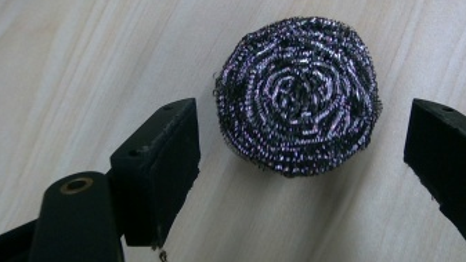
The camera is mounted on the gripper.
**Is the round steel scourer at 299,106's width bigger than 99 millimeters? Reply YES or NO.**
NO.

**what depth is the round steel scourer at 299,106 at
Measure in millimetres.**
Looking through the camera, the round steel scourer at 299,106 is about 97 millimeters away.

